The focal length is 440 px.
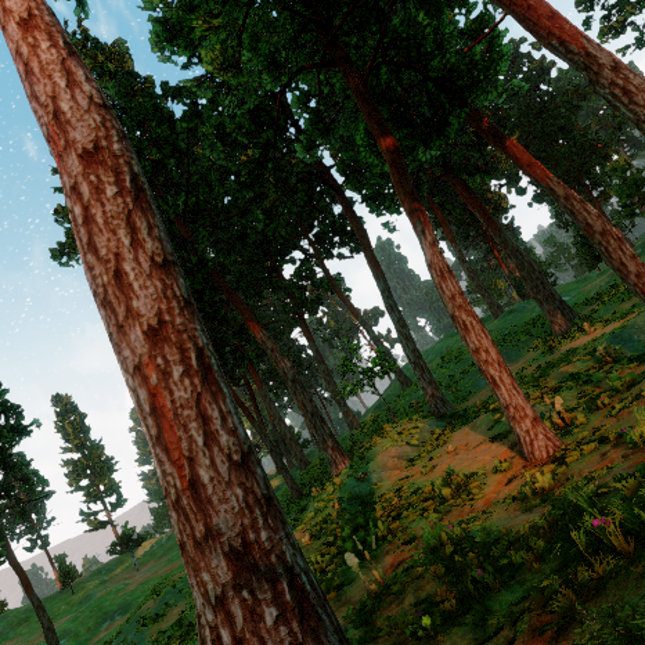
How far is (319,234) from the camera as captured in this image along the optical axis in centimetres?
4198

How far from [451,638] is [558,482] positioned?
484cm

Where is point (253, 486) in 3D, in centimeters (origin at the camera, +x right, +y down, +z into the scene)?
(-71, 169, 442)

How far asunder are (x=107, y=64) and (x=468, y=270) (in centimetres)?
3802

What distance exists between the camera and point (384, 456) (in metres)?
16.6

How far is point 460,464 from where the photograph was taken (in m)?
12.3

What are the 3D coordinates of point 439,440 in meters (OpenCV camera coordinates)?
(4.47, 4.62, 17.06)

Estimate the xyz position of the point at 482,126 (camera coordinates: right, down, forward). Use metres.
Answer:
(4.86, -5.95, 14.20)

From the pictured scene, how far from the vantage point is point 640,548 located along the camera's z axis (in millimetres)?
3367

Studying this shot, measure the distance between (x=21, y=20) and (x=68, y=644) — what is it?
137 feet

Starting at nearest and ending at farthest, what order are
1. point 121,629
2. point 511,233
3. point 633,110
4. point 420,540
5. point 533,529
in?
point 533,529 < point 633,110 < point 420,540 < point 121,629 < point 511,233

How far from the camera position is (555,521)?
4.72 metres

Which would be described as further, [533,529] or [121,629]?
[121,629]

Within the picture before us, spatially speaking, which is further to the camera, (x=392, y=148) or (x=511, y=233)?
(x=511, y=233)

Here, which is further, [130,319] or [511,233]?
[511,233]

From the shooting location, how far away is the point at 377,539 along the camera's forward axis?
10534mm

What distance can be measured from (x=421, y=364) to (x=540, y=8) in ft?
53.1

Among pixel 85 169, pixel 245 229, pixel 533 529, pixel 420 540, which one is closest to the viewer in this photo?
pixel 533 529

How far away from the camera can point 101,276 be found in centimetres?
511

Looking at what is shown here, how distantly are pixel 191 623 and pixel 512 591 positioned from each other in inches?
885

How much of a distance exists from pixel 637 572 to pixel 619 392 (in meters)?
9.93

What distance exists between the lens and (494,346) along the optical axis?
1056 cm

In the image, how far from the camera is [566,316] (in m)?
31.3
